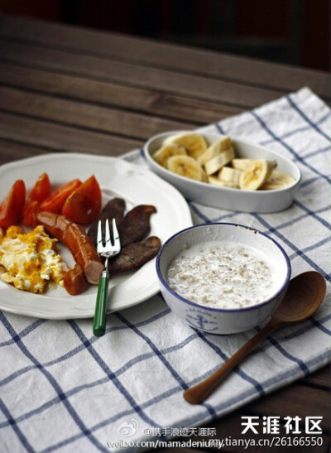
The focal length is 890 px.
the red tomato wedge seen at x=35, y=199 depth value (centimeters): 94.3
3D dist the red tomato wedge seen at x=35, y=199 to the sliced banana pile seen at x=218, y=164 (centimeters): 20.3
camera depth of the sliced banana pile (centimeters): 98.4
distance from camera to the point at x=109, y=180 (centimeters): 98.5
